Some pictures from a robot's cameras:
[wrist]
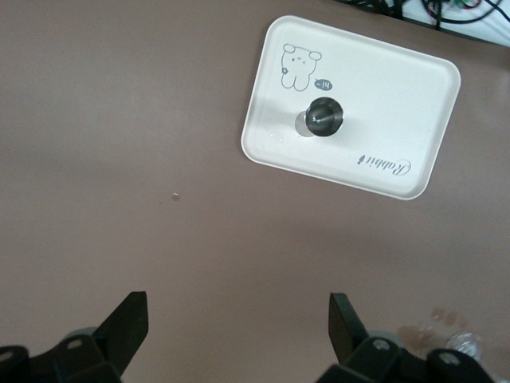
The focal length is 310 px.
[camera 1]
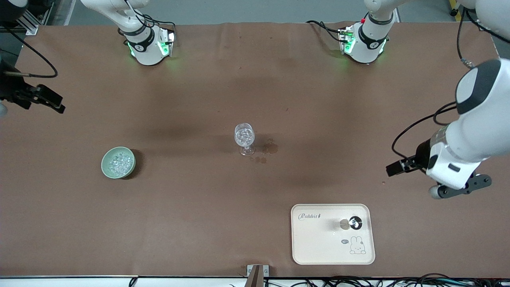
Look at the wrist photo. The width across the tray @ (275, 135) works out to 31.3 cm.
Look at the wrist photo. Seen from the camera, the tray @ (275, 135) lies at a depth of 48.8 cm.
